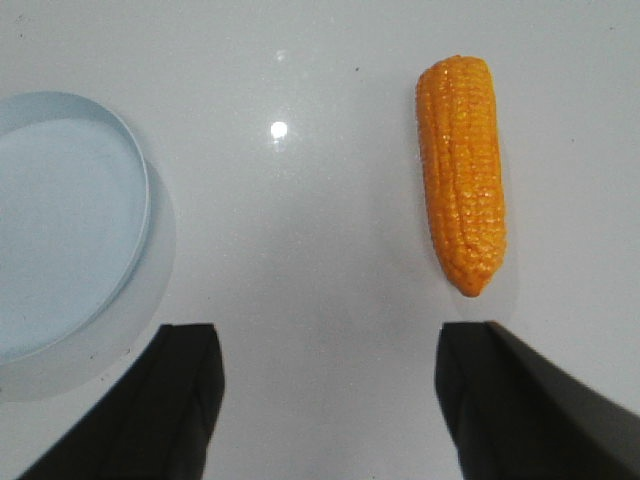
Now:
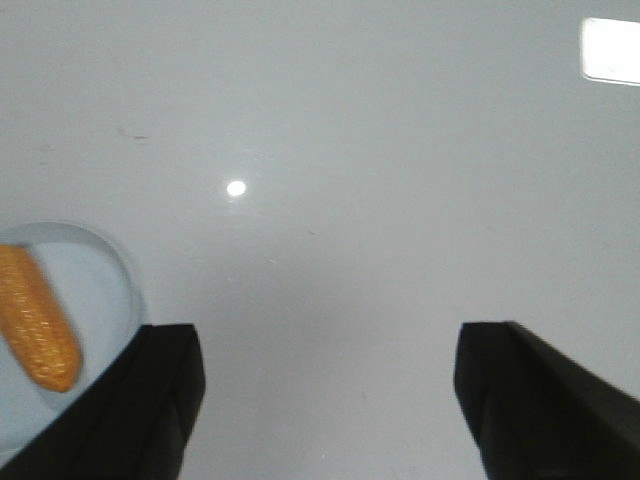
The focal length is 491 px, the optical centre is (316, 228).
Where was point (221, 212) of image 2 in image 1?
[240, 59]
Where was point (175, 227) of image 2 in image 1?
[185, 85]
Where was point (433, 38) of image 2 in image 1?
out of view
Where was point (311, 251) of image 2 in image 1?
[360, 91]
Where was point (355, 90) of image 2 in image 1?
out of view
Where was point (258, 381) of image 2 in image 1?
[308, 255]
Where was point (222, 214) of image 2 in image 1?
[241, 62]
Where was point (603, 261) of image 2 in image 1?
out of view
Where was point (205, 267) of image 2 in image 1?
[227, 127]
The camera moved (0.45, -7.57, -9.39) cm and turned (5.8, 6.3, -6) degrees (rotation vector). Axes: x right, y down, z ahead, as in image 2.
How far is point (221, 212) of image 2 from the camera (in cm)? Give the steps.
Same point in image 1: (240, 59)
Lens distortion: small
With the camera's turn undone = (240, 59) rotated by (-5.8, -6.3, 6) degrees = (202, 100)
Parallax in y = 100 - 212 = -112 px
Pixels from centre = 100 - 228 = -128 px
Depth = (focal length * move down - pixels from centre * move ahead) / parallax = (491 * (-7.57) - (-128) * (-9.39)) / (-112) = (-3716.87 - 1201.92) / (-112) = -4918.79 / (-112) = 43.9 cm
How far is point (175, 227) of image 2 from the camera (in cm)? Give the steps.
Same point in image 1: (185, 85)
Lens distortion: small
With the camera's turn undone = (185, 85) rotated by (-5.8, -6.3, 6) degrees = (143, 118)
Parallax in y = 118 - 227 = -109 px
Pixels from centre = 118 - 228 = -110 px
Depth = (focal length * move down - pixels from centre * move ahead) / parallax = (491 * (-7.57) - (-110) * (-9.39)) / (-109) = (-3716.87 - 1032.9) / (-109) = -4749.77 / (-109) = 43.6 cm
